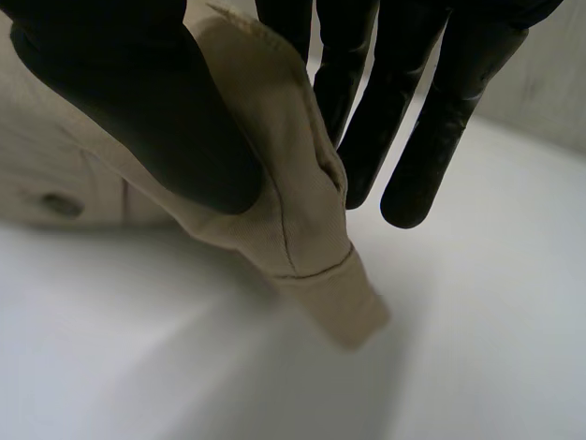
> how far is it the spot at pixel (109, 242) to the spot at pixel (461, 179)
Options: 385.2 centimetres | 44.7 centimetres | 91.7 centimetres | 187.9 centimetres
44.7 centimetres
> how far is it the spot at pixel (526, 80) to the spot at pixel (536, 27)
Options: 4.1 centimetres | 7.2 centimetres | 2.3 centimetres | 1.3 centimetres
7.2 centimetres
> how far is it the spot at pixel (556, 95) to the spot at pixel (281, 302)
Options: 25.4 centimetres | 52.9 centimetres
52.9 centimetres
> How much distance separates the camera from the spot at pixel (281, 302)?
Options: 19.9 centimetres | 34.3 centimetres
34.3 centimetres
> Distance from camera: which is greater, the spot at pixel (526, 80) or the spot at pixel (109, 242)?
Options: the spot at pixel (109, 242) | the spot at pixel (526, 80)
the spot at pixel (526, 80)
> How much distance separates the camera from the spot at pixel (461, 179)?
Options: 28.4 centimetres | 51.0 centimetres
51.0 centimetres
